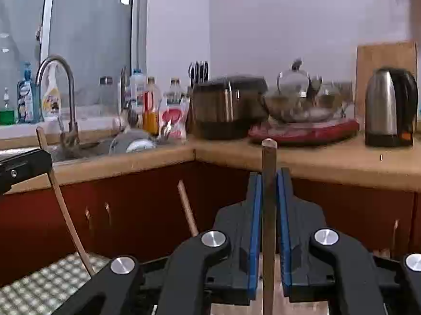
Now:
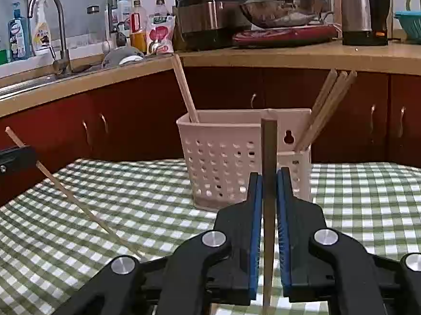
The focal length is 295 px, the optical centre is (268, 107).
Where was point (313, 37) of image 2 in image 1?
[334, 136]
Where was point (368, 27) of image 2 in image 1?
[393, 129]
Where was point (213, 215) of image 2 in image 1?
out of view
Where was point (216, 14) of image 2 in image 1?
[232, 104]
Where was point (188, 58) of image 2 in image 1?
[201, 151]
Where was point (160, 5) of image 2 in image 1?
[175, 84]
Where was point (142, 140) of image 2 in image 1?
[148, 232]
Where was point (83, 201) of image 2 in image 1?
hidden
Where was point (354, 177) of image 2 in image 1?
hidden
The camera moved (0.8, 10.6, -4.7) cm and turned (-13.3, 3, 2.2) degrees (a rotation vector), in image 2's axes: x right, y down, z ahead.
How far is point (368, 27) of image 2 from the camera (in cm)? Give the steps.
Match in image 1: (393, 129)
Lens distortion: too large to triangulate
Depth by eye ≈ 81.8 cm
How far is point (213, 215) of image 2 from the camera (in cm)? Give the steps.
Match in image 1: out of view, so can't triangulate
Depth by eye ≈ 42.4 cm
